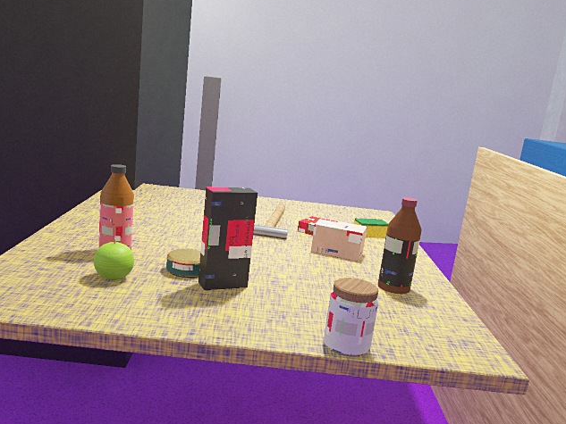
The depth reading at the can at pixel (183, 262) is one hundred eight centimetres.
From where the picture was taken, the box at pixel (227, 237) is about one hundred four centimetres away.
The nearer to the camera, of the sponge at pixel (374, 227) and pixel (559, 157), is the sponge at pixel (374, 227).
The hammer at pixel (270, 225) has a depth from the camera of one hundred forty-six centimetres.
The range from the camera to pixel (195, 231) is one hundred forty-one centimetres.
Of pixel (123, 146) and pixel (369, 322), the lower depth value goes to pixel (369, 322).
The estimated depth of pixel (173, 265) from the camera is one hundred nine centimetres.
